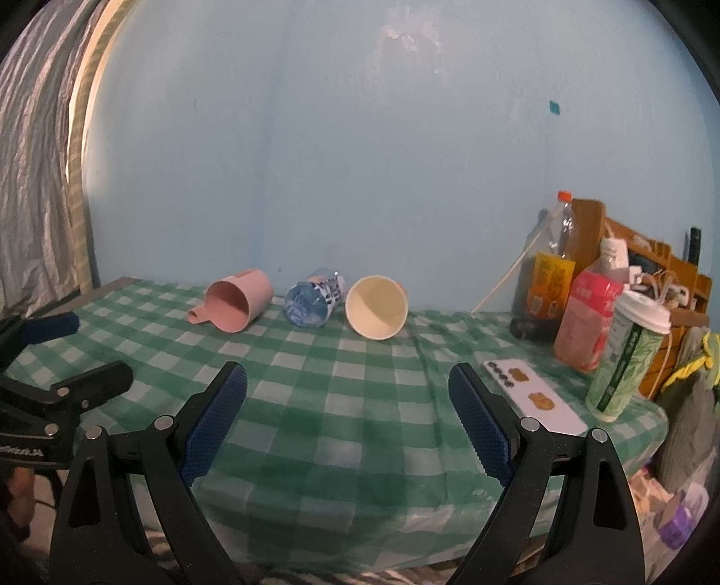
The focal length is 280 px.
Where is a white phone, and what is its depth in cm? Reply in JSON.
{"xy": [531, 396], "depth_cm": 24.9}
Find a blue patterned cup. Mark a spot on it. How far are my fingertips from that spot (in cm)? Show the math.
Where the fingertips would meet: at (351, 369), depth ≈ 12.9 cm
Blue patterned cup: at (315, 302), depth ≈ 37.5 cm
Forward = object depth − fingertip depth = 37.5 − 12.9 = 24.6 cm
Right of the fingertips ≈ -4.7 cm
Down from the fingertips ≈ -2.3 cm
Straight-line distance = √(forward² + right² + down²) = √(24.6² + (-4.7)² + (-2.3)²) = 25.2 cm
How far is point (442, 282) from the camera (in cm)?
49.6
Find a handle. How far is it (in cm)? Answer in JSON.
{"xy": [198, 314], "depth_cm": 35.3}
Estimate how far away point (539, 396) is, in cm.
24.6
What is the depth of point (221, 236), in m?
0.48
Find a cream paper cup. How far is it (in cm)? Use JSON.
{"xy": [377, 307], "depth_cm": 42.4}
